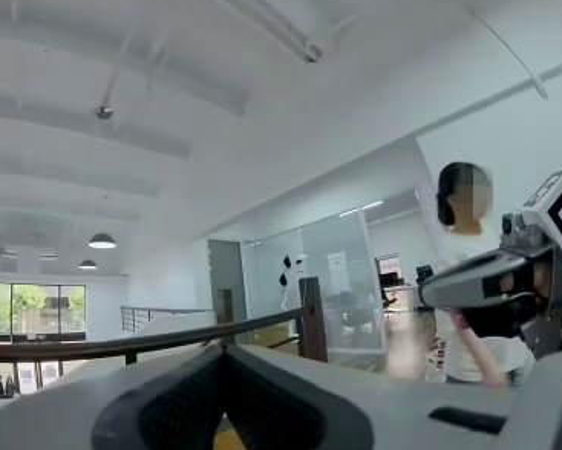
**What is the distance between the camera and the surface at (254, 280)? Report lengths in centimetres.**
~521.5 cm

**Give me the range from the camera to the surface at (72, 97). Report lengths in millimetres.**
~2077 mm

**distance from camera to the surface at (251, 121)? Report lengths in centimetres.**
~295.2 cm

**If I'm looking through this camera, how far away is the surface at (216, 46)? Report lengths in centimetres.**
~216.7 cm

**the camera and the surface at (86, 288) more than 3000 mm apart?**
yes

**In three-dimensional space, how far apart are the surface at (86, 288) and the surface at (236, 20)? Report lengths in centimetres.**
~708.8 cm

